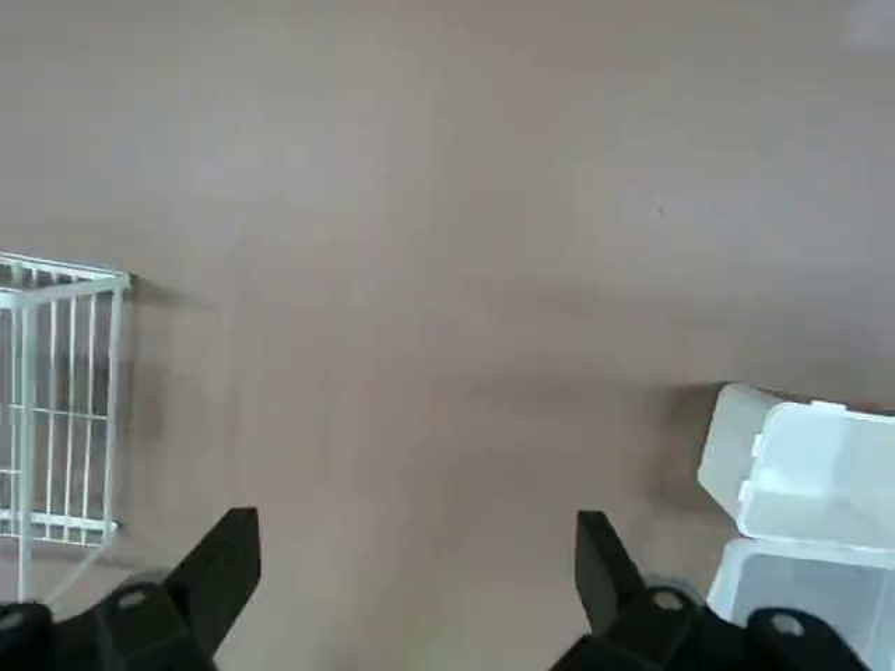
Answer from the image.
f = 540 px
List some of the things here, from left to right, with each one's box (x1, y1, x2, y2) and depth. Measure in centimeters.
white wire rack: [0, 253, 130, 601], 58.2 cm
clear plastic container: [699, 384, 895, 670], 66.8 cm

